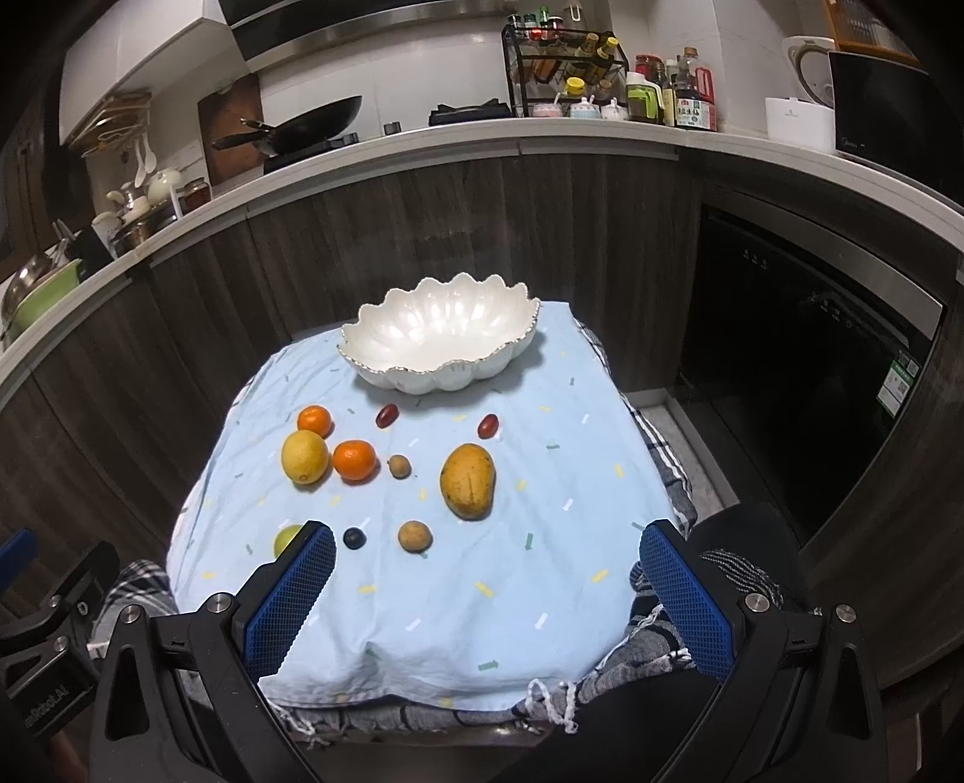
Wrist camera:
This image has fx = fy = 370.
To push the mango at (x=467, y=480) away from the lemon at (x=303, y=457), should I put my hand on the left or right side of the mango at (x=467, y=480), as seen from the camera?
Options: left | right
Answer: left
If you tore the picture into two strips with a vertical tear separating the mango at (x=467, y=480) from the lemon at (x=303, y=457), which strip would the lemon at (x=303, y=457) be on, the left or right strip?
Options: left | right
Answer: left
